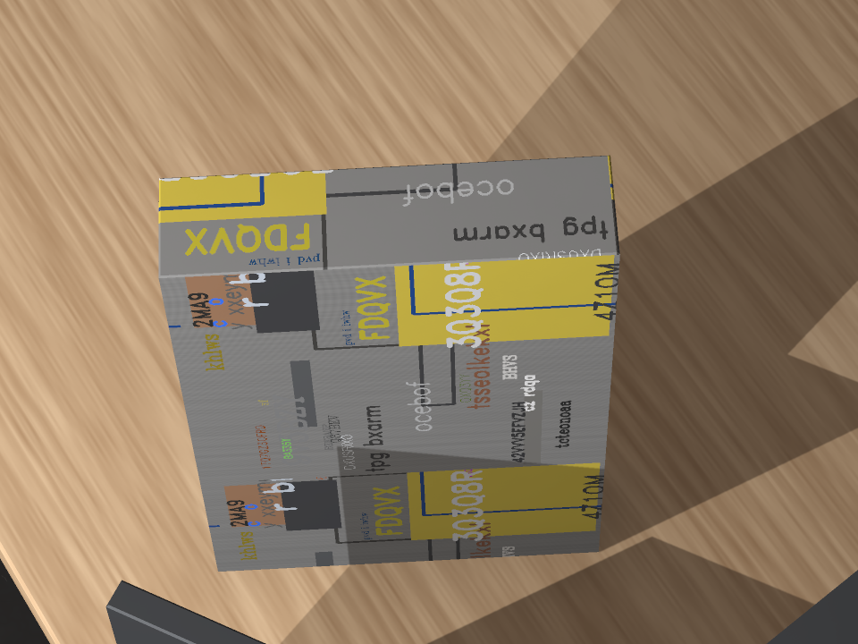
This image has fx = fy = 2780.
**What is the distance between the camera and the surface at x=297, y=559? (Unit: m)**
1.43 m or so.

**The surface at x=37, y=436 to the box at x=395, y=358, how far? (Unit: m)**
I'd say 0.30 m.

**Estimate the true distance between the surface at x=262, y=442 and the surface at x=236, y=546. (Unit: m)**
Straight line: 0.11 m.

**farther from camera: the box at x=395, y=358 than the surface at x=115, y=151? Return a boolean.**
false

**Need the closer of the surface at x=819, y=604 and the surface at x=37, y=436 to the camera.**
Going with the surface at x=819, y=604.

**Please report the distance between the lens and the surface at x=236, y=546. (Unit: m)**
The depth is 1.41 m.

